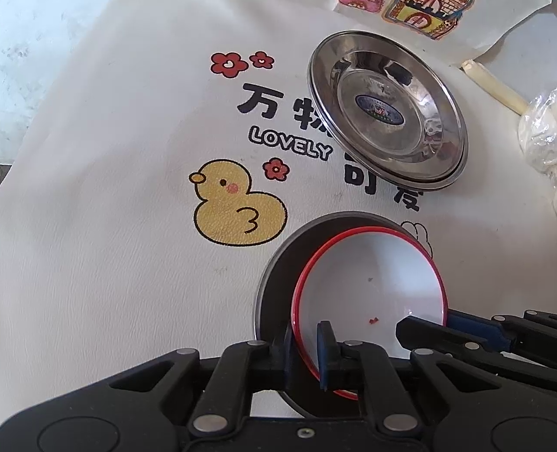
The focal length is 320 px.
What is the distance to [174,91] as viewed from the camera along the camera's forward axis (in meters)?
0.232

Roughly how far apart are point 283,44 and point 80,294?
269 mm

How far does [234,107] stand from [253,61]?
56 mm

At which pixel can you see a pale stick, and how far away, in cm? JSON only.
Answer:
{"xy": [497, 88], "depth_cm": 33.9}

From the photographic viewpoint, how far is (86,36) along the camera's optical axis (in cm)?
22.4

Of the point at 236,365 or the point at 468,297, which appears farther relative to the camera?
the point at 468,297

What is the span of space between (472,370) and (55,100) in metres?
0.306

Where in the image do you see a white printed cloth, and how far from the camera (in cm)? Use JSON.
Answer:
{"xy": [128, 213], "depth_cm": 19.9}

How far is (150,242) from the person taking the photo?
0.653 feet

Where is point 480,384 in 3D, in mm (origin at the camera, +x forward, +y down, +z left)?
(66, 41, -53)

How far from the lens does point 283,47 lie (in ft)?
0.901

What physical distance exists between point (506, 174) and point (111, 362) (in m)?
0.440

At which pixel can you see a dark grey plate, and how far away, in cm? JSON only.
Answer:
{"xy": [274, 274], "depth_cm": 15.9}

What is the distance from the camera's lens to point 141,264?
7.62 inches

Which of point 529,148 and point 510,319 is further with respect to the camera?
point 529,148

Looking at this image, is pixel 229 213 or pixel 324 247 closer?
pixel 324 247

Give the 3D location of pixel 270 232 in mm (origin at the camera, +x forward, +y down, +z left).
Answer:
(224, 5, 5)

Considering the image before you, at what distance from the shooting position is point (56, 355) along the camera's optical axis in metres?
0.160

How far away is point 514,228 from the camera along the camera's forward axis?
0.303 metres

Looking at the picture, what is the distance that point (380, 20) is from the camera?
1.037 feet
